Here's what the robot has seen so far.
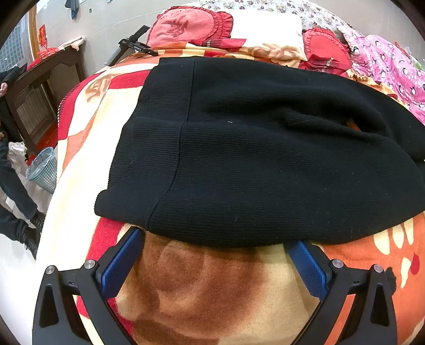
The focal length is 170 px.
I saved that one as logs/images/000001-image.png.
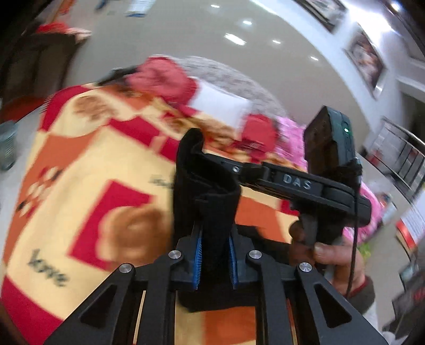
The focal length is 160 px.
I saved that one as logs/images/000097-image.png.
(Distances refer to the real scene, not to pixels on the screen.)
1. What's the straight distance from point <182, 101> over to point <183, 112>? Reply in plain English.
My estimate is 8.2cm.
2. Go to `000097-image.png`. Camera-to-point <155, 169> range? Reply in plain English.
Close to 28.4cm.
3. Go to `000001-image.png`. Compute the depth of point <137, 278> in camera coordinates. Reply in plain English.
Roughly 8.5cm.
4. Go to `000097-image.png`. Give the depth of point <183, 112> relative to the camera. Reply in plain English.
I'd estimate 72.0cm.
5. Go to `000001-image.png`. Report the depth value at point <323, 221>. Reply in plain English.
9.0cm.
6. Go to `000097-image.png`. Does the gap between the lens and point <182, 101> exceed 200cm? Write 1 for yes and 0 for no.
0
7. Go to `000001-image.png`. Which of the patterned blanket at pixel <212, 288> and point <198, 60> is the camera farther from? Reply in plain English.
The farther one is point <198, 60>.
